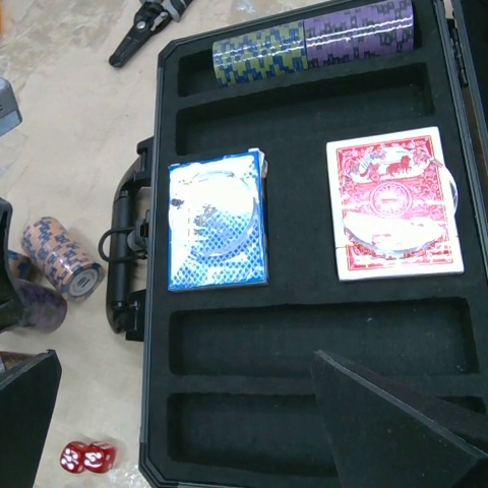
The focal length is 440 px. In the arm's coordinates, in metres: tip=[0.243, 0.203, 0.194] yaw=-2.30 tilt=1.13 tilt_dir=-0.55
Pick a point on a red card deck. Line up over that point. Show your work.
Red card deck: at (394, 200)
Spot straight below the gripper: (265, 382)
Gap right in the picture ≈ 0.085 m
Gap up in the picture ≈ 0.096 m
Picture right, in the arm's axes = (cos(yaw), sin(yaw)) = (cos(-2.30), sin(-2.30)) = (-0.666, -0.746)
Picture up, in the arm's axes = (-sin(yaw), cos(yaw)) = (0.746, -0.666)
Move = gap right * picture right + gap up * picture up = 0.085 * (-0.666, -0.746) + 0.096 * (0.746, -0.666) = (0.015, -0.127) m
Target = tip + move = (0.243, 0.203) + (0.015, -0.127) = (0.258, 0.076) m
Length of the move = sqrt(0.015^2 + (-0.127)^2) = 0.128 m
Lined up before the move (within 0.02 m)? 0.128 >= 0.02, so no
